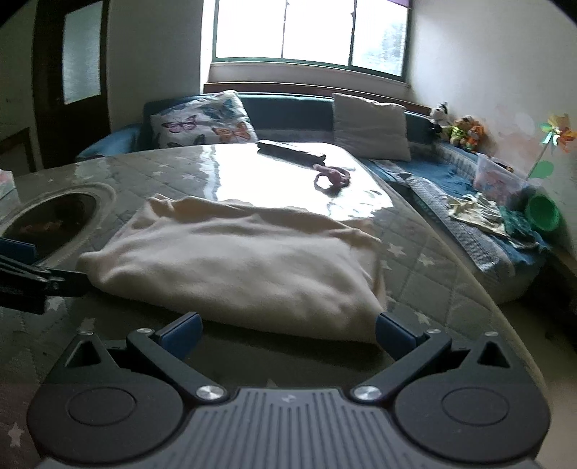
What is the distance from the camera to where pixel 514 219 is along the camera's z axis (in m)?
1.01

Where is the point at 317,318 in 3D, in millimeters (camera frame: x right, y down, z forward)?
(20, 46, 177)

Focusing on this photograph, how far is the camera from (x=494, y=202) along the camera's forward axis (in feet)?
3.77

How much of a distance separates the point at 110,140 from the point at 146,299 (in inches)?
61.29

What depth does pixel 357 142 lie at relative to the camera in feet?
5.79

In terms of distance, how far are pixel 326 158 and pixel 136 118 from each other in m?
1.87

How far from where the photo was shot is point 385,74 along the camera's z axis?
2.33 meters

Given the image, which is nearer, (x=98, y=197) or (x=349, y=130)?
(x=98, y=197)

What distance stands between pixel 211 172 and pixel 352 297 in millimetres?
369

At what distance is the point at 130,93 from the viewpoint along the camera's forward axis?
153.8 cm

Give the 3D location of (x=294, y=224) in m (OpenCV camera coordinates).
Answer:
(0.007, -0.027, 0.279)

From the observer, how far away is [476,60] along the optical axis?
1.33 m

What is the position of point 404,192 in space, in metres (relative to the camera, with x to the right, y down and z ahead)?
(0.677, -0.340, 1.443)

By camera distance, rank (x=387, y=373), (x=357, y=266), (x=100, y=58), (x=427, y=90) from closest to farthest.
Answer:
(x=387, y=373), (x=357, y=266), (x=100, y=58), (x=427, y=90)

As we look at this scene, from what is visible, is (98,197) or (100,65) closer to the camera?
(98,197)

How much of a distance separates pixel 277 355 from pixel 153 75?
7.094 ft

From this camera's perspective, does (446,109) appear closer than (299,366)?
No

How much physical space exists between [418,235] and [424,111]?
98.92 inches

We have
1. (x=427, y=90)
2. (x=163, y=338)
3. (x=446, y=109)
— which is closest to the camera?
(x=163, y=338)

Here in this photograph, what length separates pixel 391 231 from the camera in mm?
326

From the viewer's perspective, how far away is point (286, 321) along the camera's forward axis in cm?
17.9

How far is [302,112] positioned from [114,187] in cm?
165.7

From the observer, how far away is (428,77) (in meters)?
1.97
